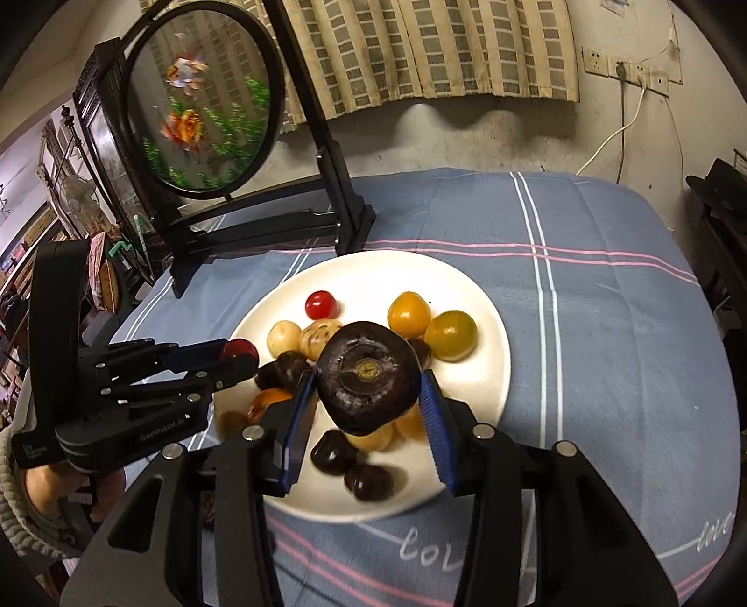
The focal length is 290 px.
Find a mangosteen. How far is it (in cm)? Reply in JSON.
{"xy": [367, 367], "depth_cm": 11.3}
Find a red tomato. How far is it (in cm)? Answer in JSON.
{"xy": [320, 304], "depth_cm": 27.6}
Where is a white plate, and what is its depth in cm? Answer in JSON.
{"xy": [367, 281], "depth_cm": 29.7}
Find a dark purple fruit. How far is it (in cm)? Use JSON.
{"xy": [333, 454], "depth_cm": 17.1}
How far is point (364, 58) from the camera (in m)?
0.555
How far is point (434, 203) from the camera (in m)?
0.375
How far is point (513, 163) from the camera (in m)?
0.774
